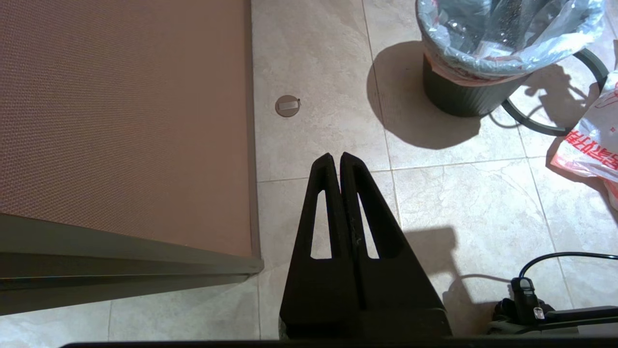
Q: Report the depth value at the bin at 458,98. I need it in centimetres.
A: 64.6 centimetres
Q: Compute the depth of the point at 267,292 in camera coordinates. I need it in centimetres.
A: 64.0 centimetres
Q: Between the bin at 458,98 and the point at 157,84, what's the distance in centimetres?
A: 58.3 centimetres
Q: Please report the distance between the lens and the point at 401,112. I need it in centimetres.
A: 76.0 centimetres
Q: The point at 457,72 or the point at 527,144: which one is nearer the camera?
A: The point at 457,72
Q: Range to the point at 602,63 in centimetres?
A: 78.0 centimetres
